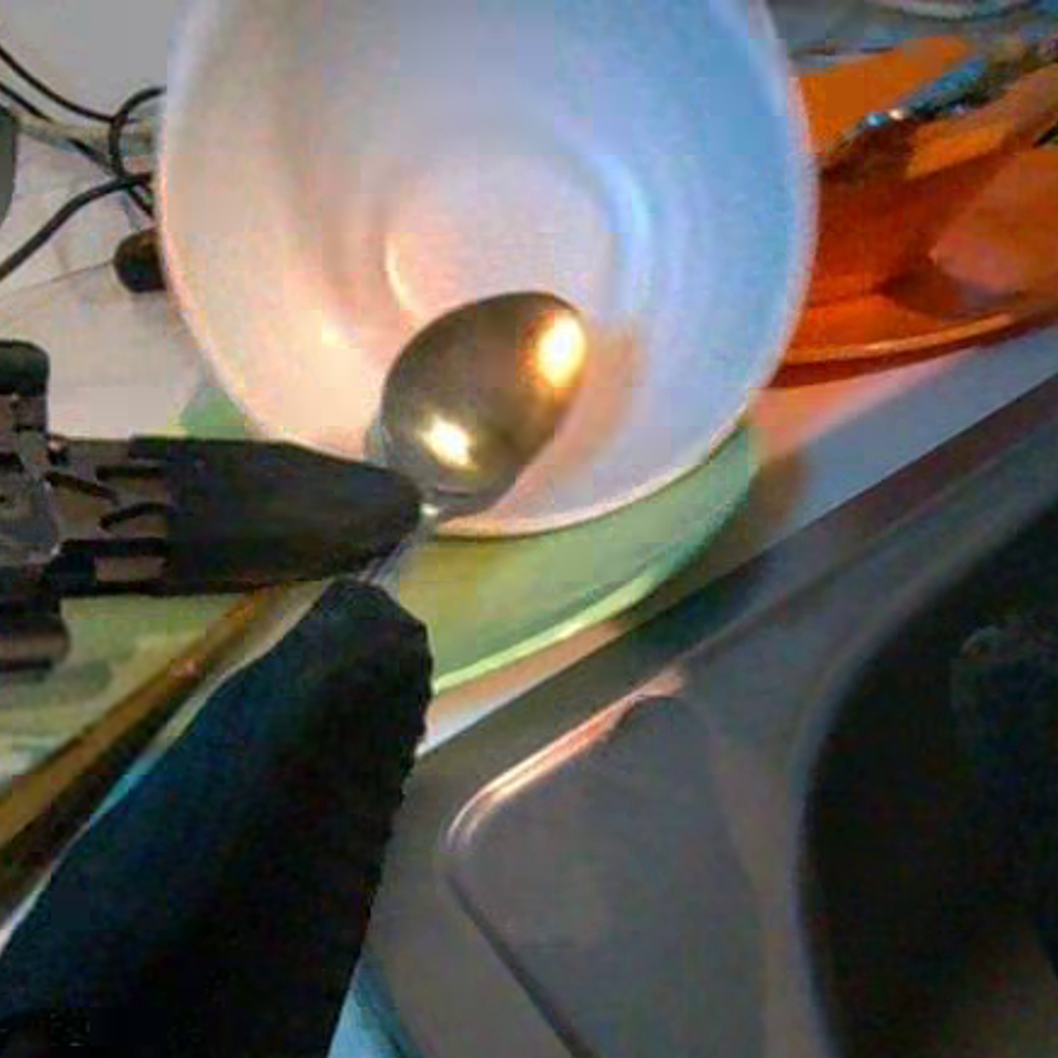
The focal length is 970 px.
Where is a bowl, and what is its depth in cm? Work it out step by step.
Pixel: (582, 194)
Edges: (168, 267), (809, 267)
Size in the image = 809 - 168 = 641 px
Real size ≈ 16.5 cm
Distance from the camera = focal length · real size / size in the image = 970 · 16.5 / 641 = 25.0 cm
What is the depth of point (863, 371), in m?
0.307
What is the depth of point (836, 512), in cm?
24.4
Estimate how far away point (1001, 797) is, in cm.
9.4
